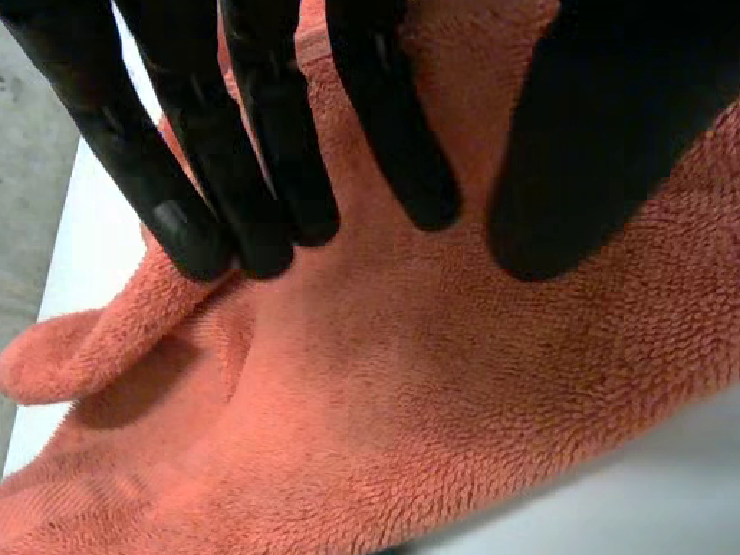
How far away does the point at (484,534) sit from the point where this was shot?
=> about 13.3 cm
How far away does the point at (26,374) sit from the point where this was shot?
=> about 23.3 cm
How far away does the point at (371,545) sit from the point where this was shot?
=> about 13.9 cm
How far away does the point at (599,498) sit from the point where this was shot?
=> about 12.2 cm
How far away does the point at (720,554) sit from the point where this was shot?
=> about 10.8 cm
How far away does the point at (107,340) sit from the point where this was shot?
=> about 22.1 cm
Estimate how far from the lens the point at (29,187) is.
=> about 52.1 cm
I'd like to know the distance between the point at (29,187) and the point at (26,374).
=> about 36.0 cm
